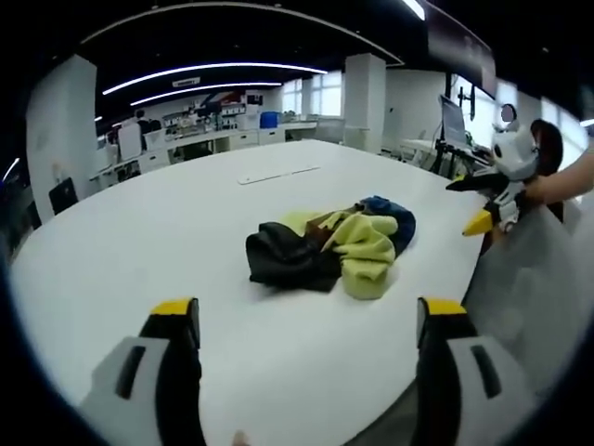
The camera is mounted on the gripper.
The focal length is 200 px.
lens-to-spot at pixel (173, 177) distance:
67.4 centimeters
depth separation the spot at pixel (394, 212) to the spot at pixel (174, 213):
6.2 centimeters
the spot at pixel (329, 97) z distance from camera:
534.5 centimeters
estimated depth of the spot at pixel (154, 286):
21.4 centimeters
